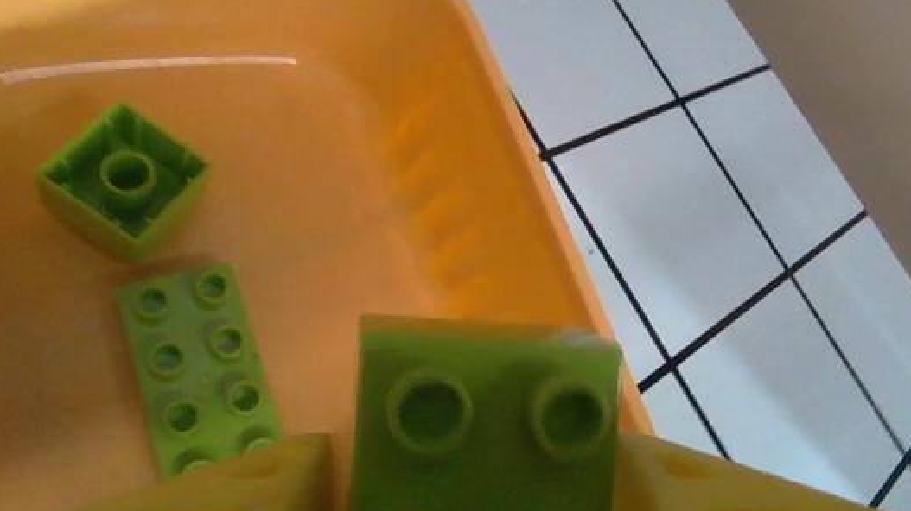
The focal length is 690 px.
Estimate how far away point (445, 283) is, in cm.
23.2
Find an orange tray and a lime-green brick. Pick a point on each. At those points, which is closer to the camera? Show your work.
Orange tray: at (341, 25), depth ≈ 23.1 cm
Lime-green brick: at (479, 428), depth ≈ 7.9 cm
Comparison: 7.9 < 23.1
Answer: lime-green brick
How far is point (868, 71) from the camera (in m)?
0.422
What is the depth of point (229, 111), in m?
0.227
